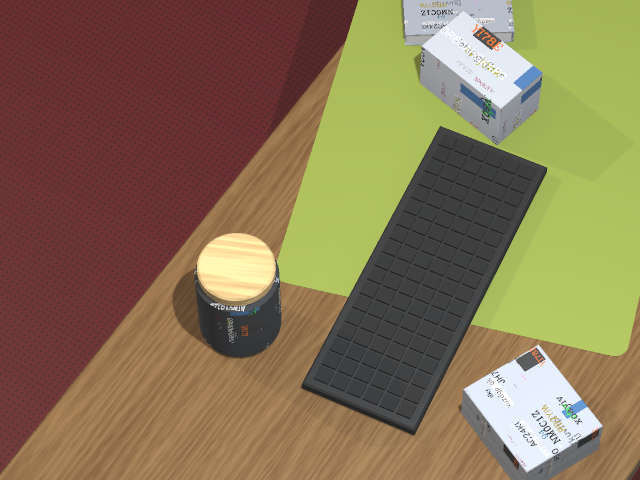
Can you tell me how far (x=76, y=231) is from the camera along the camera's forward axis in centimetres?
364.2

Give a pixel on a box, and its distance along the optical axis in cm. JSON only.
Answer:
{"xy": [480, 77], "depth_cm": 263.8}

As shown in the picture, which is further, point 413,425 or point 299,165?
point 299,165

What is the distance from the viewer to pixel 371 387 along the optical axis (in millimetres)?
2510

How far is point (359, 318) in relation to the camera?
2.552m

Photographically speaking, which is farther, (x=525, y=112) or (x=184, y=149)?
(x=184, y=149)

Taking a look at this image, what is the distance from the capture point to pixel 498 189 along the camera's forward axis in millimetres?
2633

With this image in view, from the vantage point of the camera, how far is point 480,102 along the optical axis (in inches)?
104.10

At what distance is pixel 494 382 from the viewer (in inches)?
97.17

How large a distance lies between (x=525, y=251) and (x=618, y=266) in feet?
0.334

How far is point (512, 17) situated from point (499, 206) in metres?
0.252

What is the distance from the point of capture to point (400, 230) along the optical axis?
2607mm

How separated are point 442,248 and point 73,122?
127.4 centimetres

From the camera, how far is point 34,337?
11.645 ft

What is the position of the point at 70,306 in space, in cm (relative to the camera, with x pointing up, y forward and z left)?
(-9.9, 357.6, 37.2)

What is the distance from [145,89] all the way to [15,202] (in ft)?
0.927

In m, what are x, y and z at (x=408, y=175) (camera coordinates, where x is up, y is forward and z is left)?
(0.072, 2.663, -0.098)

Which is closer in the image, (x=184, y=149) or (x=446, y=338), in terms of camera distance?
(x=446, y=338)
